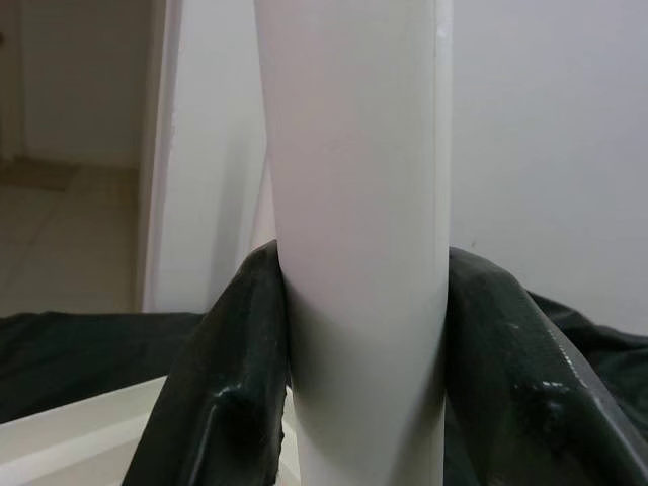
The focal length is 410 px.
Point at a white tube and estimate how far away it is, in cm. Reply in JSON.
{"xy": [356, 71], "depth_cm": 6.2}
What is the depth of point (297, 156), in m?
0.069
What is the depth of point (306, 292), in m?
0.073
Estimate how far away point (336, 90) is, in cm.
6.4
